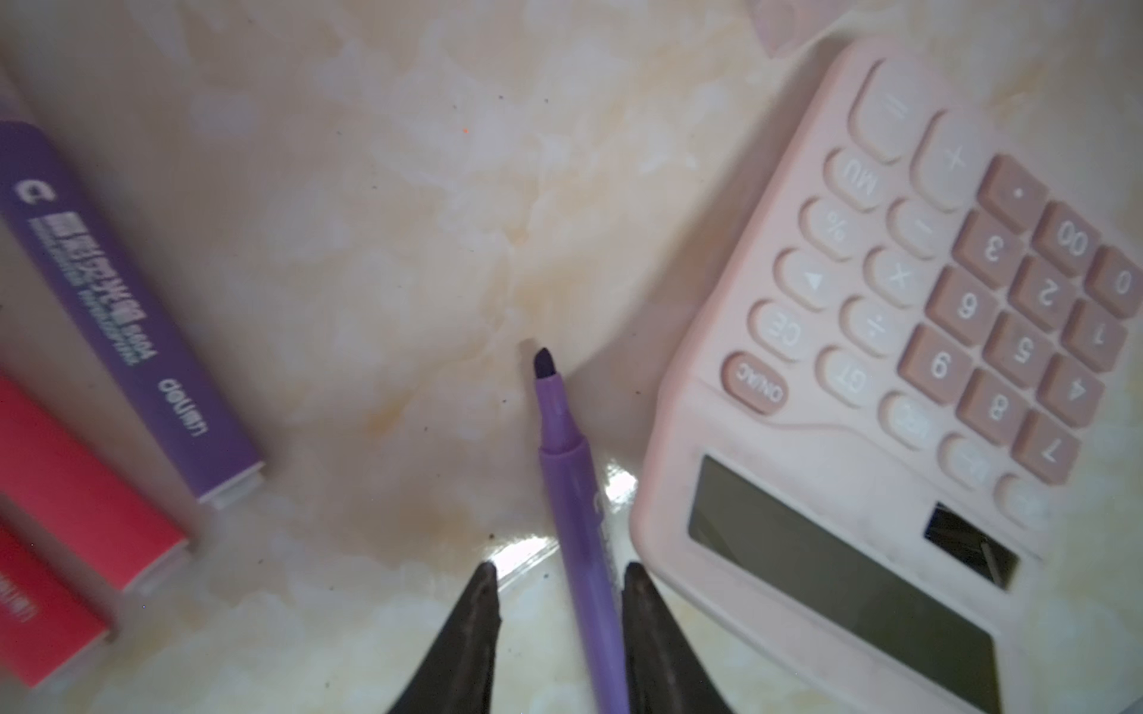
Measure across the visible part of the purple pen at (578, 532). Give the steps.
True size ≈ 1.3 cm
Edges: (558, 537), (603, 527)
Size in pixels = √((603 - 558)² + (537 - 527)²) = 46 px
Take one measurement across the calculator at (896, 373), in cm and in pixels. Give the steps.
True size ≈ 14.3 cm
Edges: (808, 680), (973, 106)
Size in pixels = √((973 - 808)² + (680 - 106)²) = 597 px
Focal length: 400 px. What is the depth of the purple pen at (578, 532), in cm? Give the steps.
Distance from the camera = focal length · true size / size in pixels = 400 · 1.3 / 46 = 11.3 cm
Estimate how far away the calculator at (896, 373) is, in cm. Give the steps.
Distance from the camera = focal length · true size / size in pixels = 400 · 14.3 / 597 = 9.6 cm
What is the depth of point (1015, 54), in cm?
12.0
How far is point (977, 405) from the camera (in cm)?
10.8
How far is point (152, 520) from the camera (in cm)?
10.7
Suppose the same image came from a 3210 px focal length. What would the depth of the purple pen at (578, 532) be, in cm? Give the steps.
Distance from the camera = focal length · true size / size in pixels = 3210 · 1.3 / 46 = 90.7 cm
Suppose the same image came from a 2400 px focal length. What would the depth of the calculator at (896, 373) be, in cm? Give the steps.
Distance from the camera = focal length · true size / size in pixels = 2400 · 14.3 / 597 = 57.5 cm
